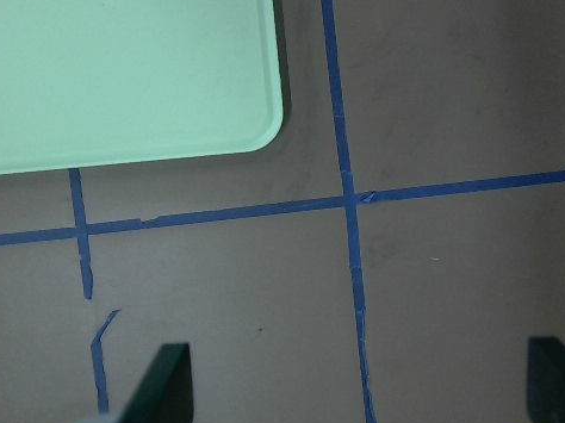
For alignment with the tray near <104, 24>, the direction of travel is left.
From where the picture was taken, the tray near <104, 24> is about 19.4 inches away.
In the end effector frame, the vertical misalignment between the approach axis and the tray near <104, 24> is 5.4 inches up.
